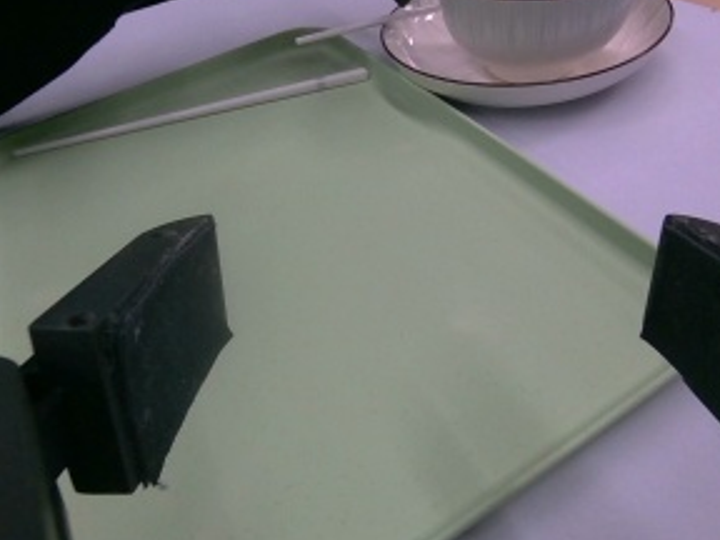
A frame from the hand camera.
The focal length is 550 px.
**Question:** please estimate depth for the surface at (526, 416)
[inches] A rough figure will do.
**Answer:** 7 inches

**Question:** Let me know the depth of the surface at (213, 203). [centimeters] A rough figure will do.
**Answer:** 31 centimeters

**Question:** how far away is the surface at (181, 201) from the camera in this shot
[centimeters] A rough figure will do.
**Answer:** 32 centimeters

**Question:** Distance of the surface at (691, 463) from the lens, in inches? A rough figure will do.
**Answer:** 6 inches

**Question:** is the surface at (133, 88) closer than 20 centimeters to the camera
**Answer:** nope

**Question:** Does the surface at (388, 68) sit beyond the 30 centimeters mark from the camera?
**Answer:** yep

